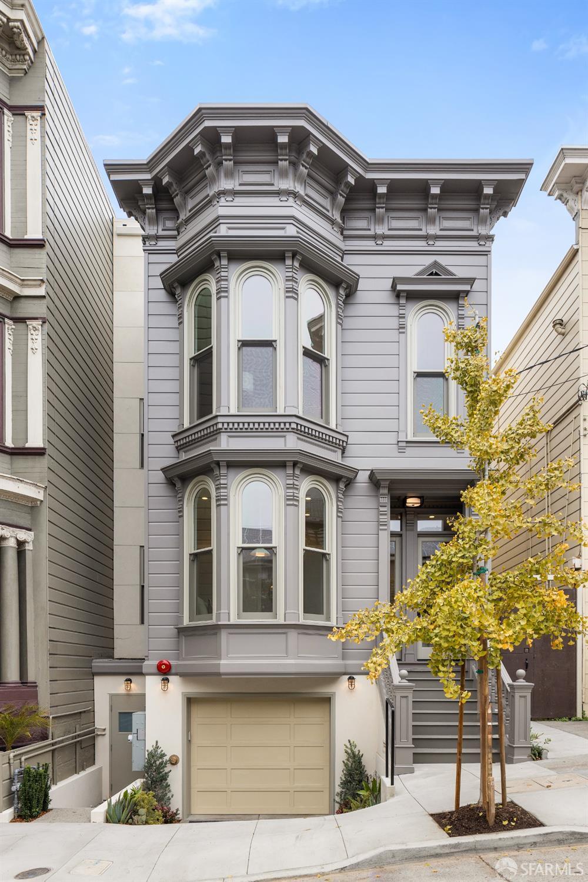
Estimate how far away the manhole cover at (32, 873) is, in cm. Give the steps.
Endpoints: (14, 877), (51, 869)
True span ≈ 37.5 cm
Span in the image = √((51 - 14)² + (877 - 869)²) = 38 px
Focal length ≈ 830 px
Distance from the camera = focal length · true span / span in the image = 830 · 37.5 / 38 = 819.1 cm
